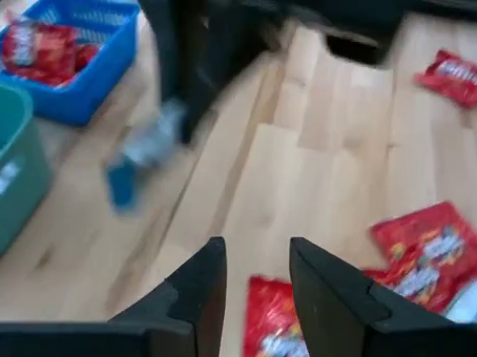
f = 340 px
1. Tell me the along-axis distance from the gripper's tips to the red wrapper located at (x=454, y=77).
About 315 mm, forward only.
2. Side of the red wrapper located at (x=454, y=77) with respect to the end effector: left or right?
Going by the photo, right.
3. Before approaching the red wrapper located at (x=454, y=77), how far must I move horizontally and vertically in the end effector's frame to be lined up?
Shift 250 mm to the right and 48 mm up.
